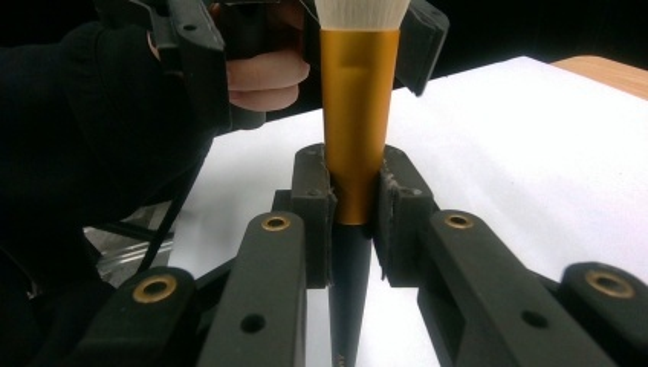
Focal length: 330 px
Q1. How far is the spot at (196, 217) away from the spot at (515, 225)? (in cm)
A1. 28.2 cm

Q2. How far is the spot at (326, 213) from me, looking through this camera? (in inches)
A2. 3.1 in

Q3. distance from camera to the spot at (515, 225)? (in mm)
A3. 251 mm

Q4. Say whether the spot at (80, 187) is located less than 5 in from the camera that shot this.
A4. no

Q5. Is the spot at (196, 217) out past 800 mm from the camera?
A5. no

